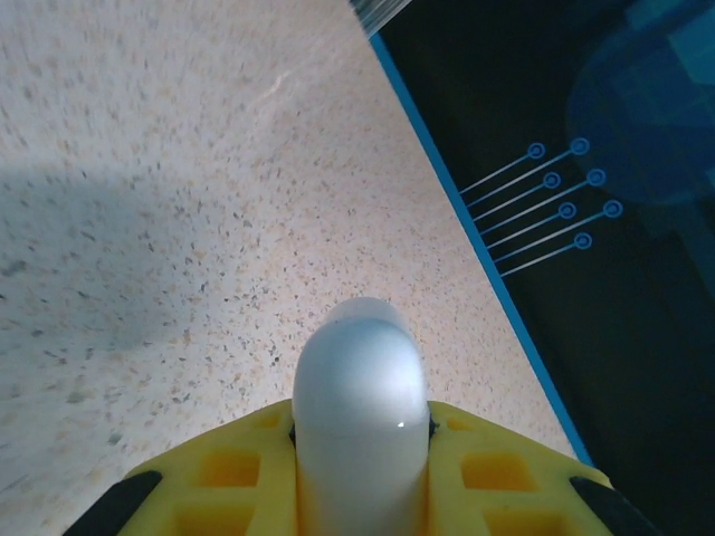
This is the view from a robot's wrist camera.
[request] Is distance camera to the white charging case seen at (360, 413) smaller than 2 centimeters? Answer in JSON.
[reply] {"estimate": false}
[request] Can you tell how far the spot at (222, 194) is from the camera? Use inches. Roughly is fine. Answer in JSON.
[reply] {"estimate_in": 8}
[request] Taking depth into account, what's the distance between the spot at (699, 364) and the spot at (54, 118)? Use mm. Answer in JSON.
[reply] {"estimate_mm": 546}
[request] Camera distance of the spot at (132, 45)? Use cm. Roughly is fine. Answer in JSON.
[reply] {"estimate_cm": 21}
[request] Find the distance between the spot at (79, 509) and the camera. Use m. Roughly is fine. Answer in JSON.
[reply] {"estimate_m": 0.12}
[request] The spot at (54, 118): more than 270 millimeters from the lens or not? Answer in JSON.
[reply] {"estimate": false}
